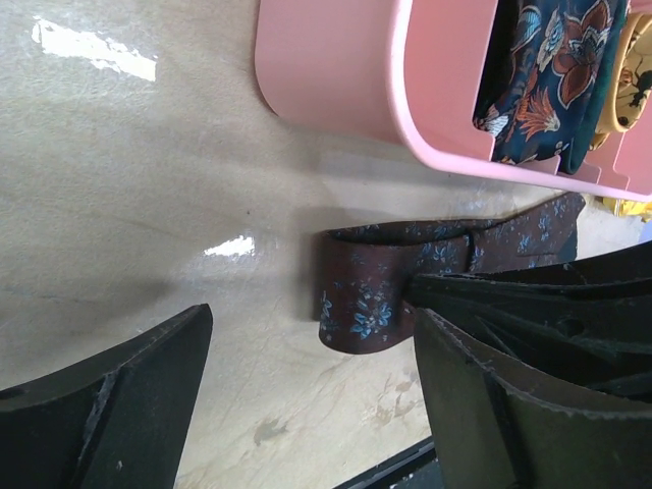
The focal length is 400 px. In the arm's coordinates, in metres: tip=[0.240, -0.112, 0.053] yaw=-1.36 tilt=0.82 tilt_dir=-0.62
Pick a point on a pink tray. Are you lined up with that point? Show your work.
Pink tray: pixel (385, 70)
Where the gripper would land if lowered vertically: (250, 275)
Offset right in the image ≈ -0.005 m, ignoring height (the point only appears right of the landing spot because of the viewpoint)
Offset up in the image ≈ 0.081 m
Image right, in the arm's axes = (cos(yaw), sin(yaw)) = (cos(-1.36), sin(-1.36)) = (0.209, -0.978)
Image up, in the arm's axes = (-sin(yaw), cos(yaw)) = (0.978, 0.209)
Move = offset right × image right + offset up × image up = -0.005 × (0.209, -0.978) + 0.081 × (0.978, 0.209) = (0.078, 0.022) m
New position = tip + move = (0.240, -0.112) + (0.078, 0.022) = (0.318, -0.090) m
Distance to move = √(0.078² + 0.022²) = 0.081 m
Lined up (within 0.02 m)? 0.081 ≥ 0.02, so no
